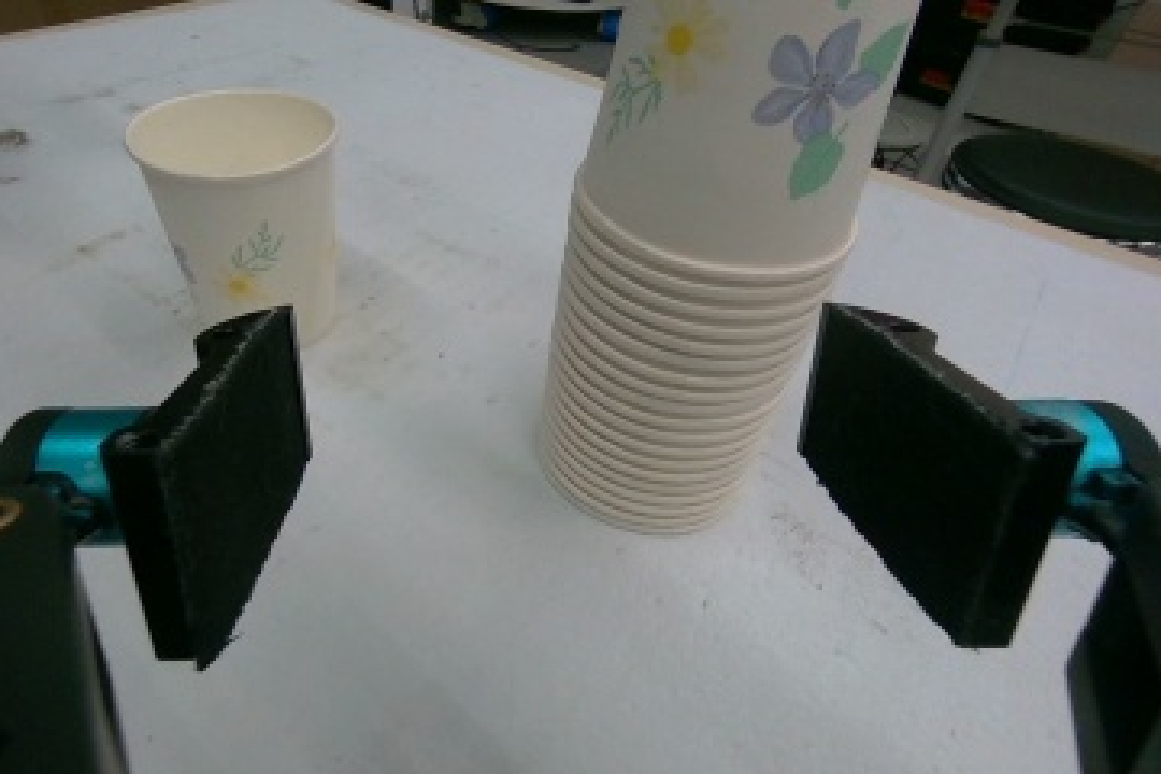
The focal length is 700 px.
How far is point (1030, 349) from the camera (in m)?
0.309
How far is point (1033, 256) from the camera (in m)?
0.372
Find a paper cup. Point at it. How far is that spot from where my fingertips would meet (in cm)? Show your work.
Where the fingertips would meet: at (554, 427), depth ≈ 11.2 cm
Paper cup: at (230, 149), depth ≈ 26.8 cm
Ahead = object depth - fingertip depth = 26.8 - 11.2 = 15.6 cm
Right of the fingertips ≈ -11.2 cm
Down from the fingertips ≈ -9.7 cm
Distance = √(ahead² + right² + down²) = √(15.6² + (-11.2)² + (-9.7)²) = 21.5 cm
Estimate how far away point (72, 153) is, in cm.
39.3
